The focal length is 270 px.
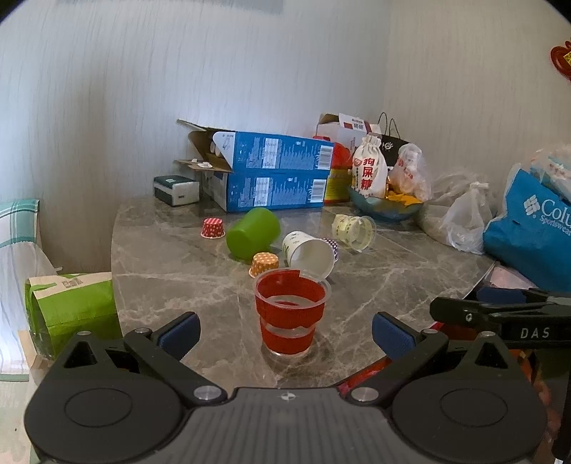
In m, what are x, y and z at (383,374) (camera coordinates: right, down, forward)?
(0.028, 0.035, 0.066)

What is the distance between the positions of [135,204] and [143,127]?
0.778ft

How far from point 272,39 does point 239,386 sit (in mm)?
1018

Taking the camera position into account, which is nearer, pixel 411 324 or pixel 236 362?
pixel 236 362

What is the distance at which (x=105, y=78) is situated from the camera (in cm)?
51.6

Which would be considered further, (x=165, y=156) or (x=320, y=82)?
(x=320, y=82)

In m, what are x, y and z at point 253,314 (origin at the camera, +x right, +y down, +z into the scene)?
(-0.040, 0.078, 0.326)

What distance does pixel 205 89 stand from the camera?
0.705 meters

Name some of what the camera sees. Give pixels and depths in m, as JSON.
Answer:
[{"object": "marble table", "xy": [171, 257], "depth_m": 0.429}]

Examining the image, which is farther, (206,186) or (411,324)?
(206,186)

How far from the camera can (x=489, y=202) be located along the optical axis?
0.685 m

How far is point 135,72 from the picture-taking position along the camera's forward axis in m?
0.561

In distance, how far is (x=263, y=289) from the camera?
0.269m

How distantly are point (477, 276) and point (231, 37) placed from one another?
3.279ft

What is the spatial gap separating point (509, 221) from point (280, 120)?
2.744 feet

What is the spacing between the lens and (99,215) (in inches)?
26.87

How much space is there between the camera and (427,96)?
36.30 inches

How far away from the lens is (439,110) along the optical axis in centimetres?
89.6
